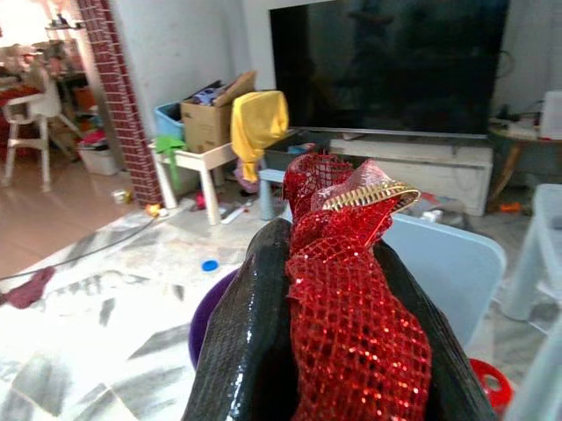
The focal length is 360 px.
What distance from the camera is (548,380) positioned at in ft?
2.245

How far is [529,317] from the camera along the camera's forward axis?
1.119m

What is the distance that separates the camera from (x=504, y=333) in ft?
3.535

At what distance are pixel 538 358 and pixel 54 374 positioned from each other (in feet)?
4.251

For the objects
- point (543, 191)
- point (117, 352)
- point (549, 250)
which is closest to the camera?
point (549, 250)

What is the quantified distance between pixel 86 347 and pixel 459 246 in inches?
47.81

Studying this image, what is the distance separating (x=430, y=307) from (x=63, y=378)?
134.1 cm

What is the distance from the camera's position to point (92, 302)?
1.408 metres

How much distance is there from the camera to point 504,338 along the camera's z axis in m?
1.058

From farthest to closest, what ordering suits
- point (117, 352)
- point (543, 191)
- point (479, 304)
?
point (117, 352)
point (543, 191)
point (479, 304)

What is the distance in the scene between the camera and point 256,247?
7.4 cm

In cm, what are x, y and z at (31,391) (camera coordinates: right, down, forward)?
(-74.2, 55.6, 107.0)

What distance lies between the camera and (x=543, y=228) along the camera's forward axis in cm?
83.0

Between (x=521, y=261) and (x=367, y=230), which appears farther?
(x=521, y=261)

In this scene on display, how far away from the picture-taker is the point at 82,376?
109.2 centimetres

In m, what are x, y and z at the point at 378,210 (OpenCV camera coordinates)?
(0.019, 0.001, 0.070)

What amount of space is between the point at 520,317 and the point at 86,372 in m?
1.365

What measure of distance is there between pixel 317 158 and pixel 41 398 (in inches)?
51.37

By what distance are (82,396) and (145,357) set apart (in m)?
0.188

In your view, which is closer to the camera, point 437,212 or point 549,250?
point 549,250

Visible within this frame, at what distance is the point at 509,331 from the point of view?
1.082m

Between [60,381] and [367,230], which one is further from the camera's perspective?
[60,381]

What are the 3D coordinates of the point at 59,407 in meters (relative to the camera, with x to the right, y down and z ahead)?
(-0.624, 0.573, 1.013)
